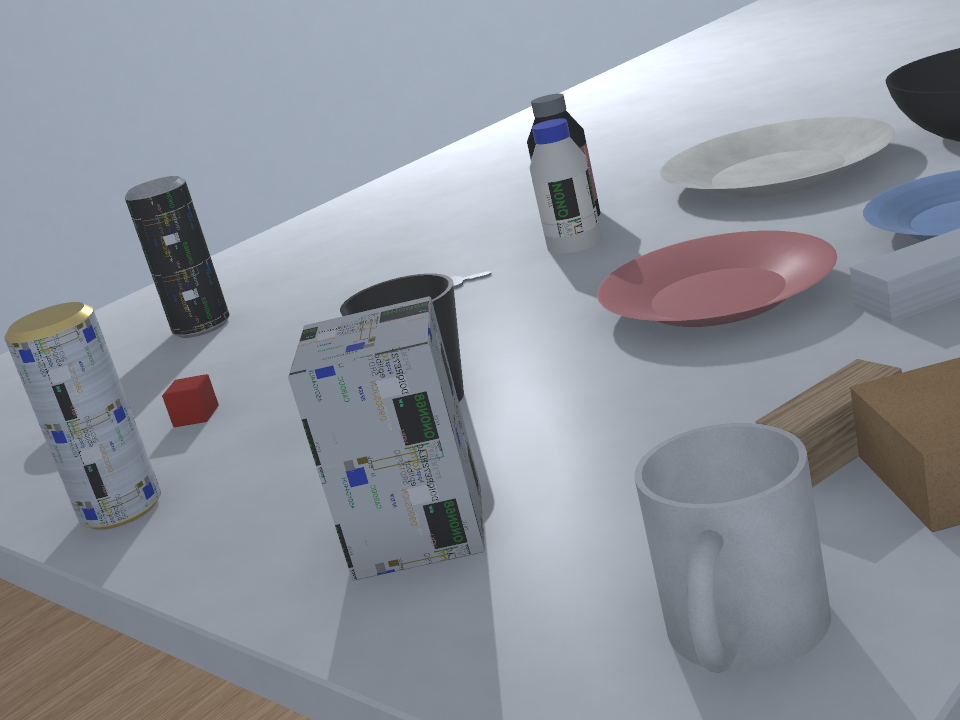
[request] What's the depth to the mug located at column 737, row 542 (millimeters)? Use a full sentence.
[reply] The distance between the camera and the mug located at column 737, row 542 comes out to 474 millimetres.
[request] Which one is closer up, the spot at pixel column 802, row 265 or the spot at pixel column 391, row 45? Use a full sentence.
[reply] Of the spot at pixel column 802, row 265 and the spot at pixel column 391, row 45, the one in front from the camera's view is the spot at pixel column 802, row 265.
[request] how about the plate located at column 777, row 156, is it farther than 2200 millimetres from the camera
Reply YES or NO.
[reply] NO
[request] How far are the can located at column 177, row 256 and the bottle located at column 563, row 190 from each other (millimeters)? Use a full sentence.
[reply] From the can located at column 177, row 256 to the bottle located at column 563, row 190 it is 332 millimetres.
